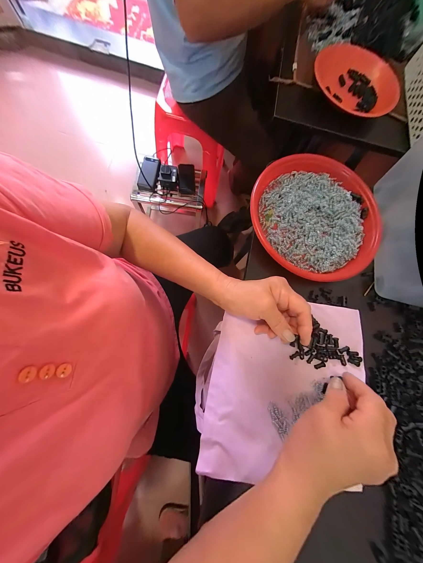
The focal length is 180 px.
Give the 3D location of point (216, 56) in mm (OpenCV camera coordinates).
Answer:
(14, -658, 523)

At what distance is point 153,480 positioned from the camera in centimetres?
95.4

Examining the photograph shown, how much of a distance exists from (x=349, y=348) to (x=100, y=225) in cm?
41.6

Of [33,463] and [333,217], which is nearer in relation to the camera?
[33,463]

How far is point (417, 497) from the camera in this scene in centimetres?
24.8

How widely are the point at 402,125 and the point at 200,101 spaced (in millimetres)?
584

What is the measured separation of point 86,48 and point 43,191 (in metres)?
1.90

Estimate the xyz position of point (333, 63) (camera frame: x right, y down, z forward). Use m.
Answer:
(0.275, -0.492, 0.404)

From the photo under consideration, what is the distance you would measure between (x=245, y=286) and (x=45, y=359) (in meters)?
0.22

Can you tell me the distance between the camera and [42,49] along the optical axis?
1185mm

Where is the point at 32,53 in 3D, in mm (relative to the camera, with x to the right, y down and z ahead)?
(-1193, -1519, 1195)

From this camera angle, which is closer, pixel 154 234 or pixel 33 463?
pixel 33 463

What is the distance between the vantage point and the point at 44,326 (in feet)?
0.51

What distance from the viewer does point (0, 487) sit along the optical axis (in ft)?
0.41

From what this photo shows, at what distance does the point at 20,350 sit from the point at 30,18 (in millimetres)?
2225

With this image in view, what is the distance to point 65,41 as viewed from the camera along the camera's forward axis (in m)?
1.17

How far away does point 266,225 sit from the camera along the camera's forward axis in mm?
325

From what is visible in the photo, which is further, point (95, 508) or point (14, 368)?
point (95, 508)

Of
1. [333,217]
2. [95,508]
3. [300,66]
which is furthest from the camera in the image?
[95,508]

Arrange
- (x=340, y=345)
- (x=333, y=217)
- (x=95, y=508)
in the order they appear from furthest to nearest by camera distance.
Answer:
(x=95, y=508) → (x=333, y=217) → (x=340, y=345)

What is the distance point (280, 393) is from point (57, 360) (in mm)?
285

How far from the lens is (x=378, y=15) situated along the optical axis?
424 millimetres

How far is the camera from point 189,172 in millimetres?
973
